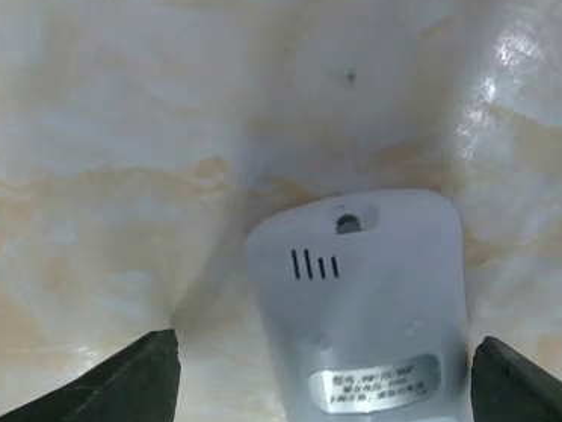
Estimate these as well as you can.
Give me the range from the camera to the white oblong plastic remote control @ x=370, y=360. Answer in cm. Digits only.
13.1

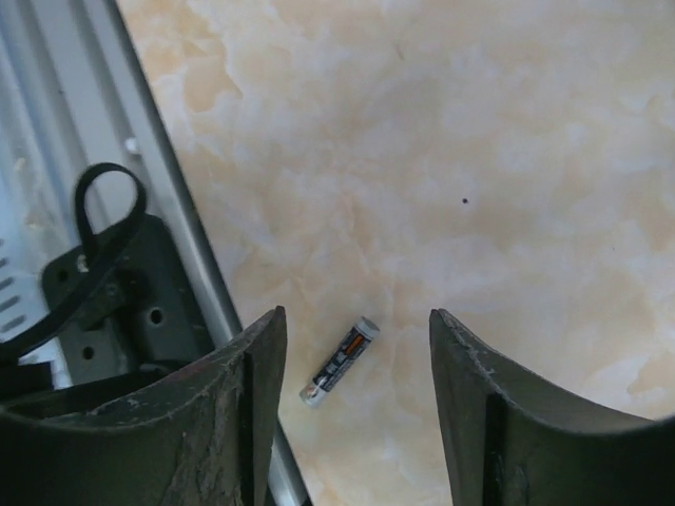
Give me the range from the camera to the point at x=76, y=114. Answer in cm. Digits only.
24.5

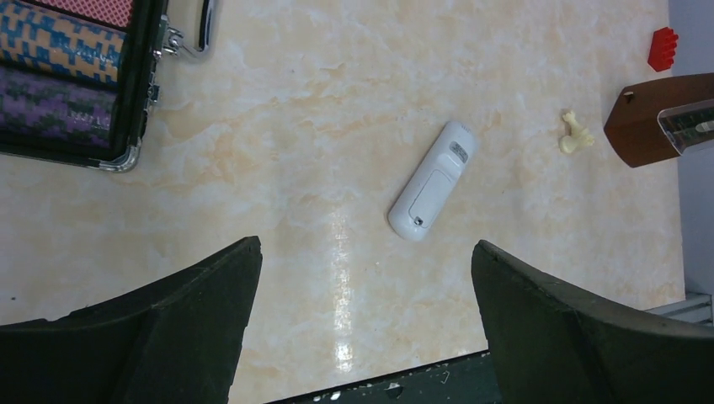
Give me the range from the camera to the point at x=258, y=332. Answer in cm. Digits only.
31.6

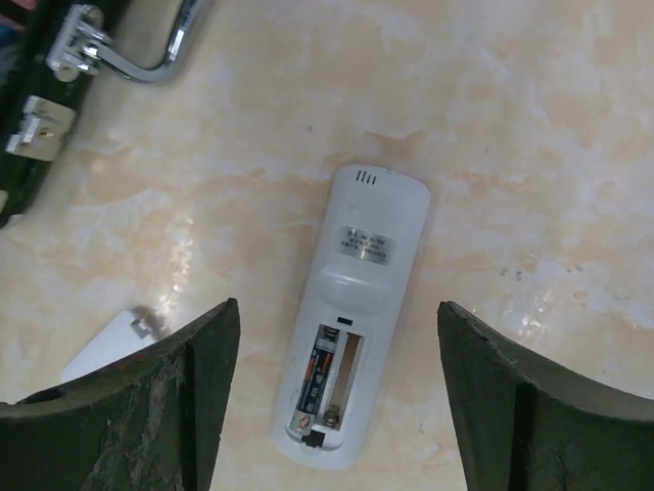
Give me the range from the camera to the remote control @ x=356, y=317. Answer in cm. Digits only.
19.6

